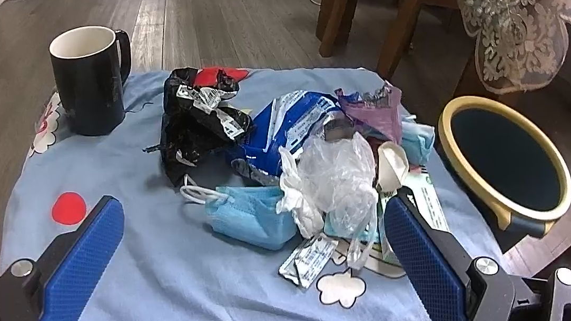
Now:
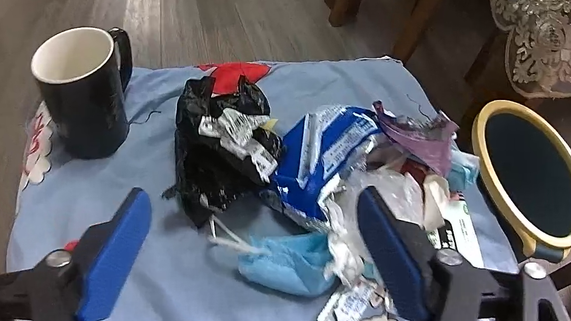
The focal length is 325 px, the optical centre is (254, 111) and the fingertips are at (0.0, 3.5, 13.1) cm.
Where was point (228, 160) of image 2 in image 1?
[200, 119]
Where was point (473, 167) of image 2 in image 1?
[429, 136]
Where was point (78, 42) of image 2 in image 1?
[87, 36]
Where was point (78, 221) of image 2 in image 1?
[73, 180]
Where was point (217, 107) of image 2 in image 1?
[196, 87]
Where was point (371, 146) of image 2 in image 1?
[328, 120]
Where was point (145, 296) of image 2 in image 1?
[122, 240]
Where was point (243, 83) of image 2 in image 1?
[221, 76]
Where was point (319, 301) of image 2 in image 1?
[282, 255]
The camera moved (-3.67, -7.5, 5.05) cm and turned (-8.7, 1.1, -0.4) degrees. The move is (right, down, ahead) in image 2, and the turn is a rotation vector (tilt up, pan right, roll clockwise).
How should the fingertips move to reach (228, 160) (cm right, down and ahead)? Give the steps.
In image 1: (200, 119)
Lens distortion: small
With the camera's turn undone = (200, 119) rotated by (8.7, -1.1, 0.4) degrees = (193, 69)
Shift in y = 69 - 160 = -91 px
Pixels from centre = 69 - 111 = -42 px
Depth = (focal length · move down - pixels from centre · move ahead) / shift = (325 · (-7.5) - (-42) · 5.05) / (-91) = (-2437.5 - (-212.1)) / (-91) = -2225.4 / (-91) = 24.5 cm
Right of the camera = (x - centre x) · depth / focal length = (228 - 254) · 24.5 / 325 = -2.0 cm
Down from the camera = (y - centre y) · depth / focal length = (160 - 111) · 24.5 / 325 = 3.7 cm
From the fingertips = (right, down, depth) - fingertips = (-2.0, 3.7, 24.5) - (0.0, 3.5, 13.1) = (-2.0, 0.2, 11.4) cm
Between the fingers? no
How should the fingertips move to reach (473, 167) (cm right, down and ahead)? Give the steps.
In image 1: (429, 136)
Lens distortion: too large to triangulate
Depth by eye ≈ 26.4 cm
Right of the camera ≈ 21.7 cm
Down from the camera ≈ 5.5 cm
From the fingertips = (right, down, depth) - fingertips = (21.7, 5.5, 26.4) - (0.0, 3.5, 13.1) = (21.7, 2.0, 13.3) cm
Between the fingers? no
